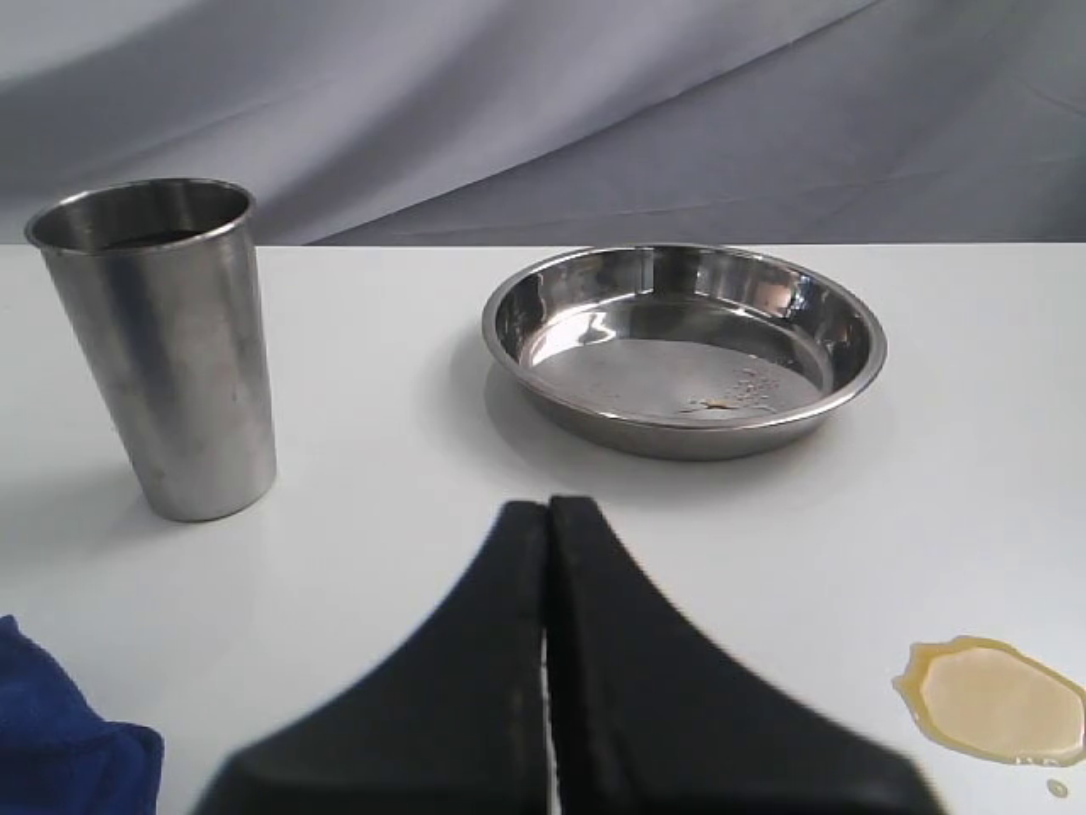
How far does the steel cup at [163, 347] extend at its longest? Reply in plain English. Probably 15.5cm.
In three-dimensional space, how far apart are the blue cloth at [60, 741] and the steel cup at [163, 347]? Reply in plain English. It's about 14.4cm.
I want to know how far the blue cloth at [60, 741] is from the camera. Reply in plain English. That's 26.5cm.
